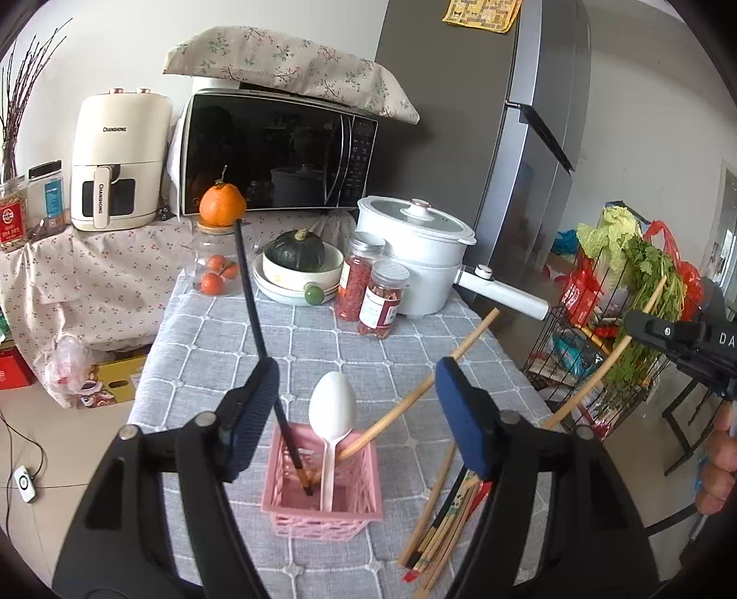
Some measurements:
**Question:** Quick one: depth of the green squash at [299, 262]?
**Answer:** 18.4 inches

**Question:** If I'm looking through this camera, how far away is the jar at [214, 249]?
**Answer:** 17.1 inches

**Question:** If you measured from the camera, how much farther would the white pot at [414, 257] be than the white spoon at [332, 415]?
**Answer:** 10.9 inches

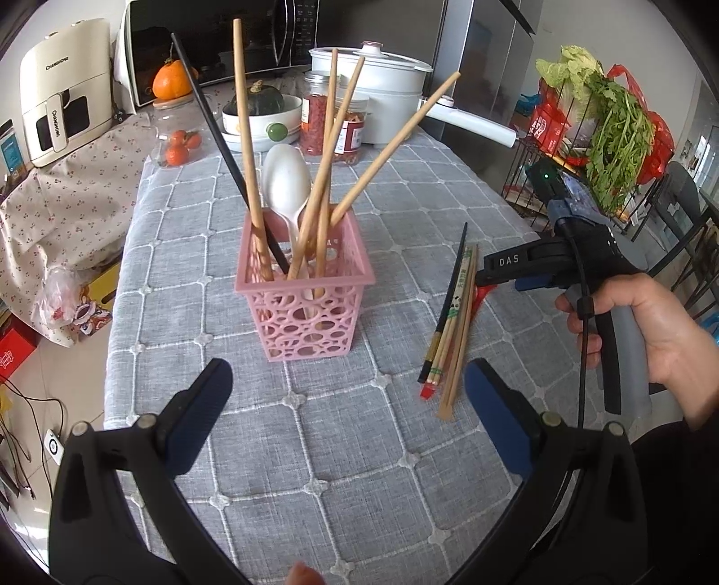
**Question:** Quick one: depth of the white pot at [382, 90]?
**Answer:** 14.7 inches

**Question:** If I'm looking through this camera, how far away is the surface at [468, 113]?
**Answer:** 16.6 inches

**Question:** If you measured from the camera, how much farther would the surface at [217, 224] be than the pink perforated basket at [305, 302]?
**Answer:** 5.8 inches

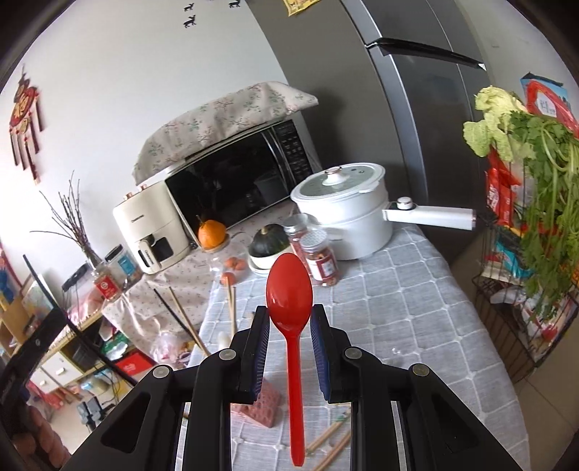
**Question:** Quick one: depth of the pink holder at [266, 402]?
**Answer:** 10.7 inches

**Question:** If I'm looking through this camera, how far away is the grey checked tablecloth at [405, 308]?
**Answer:** 14.0 inches

**Question:** If you measured from the camera, how much farther would the surface at [294, 66] be than the red plastic spoon at [289, 290]?
**Answer:** 21.7 inches

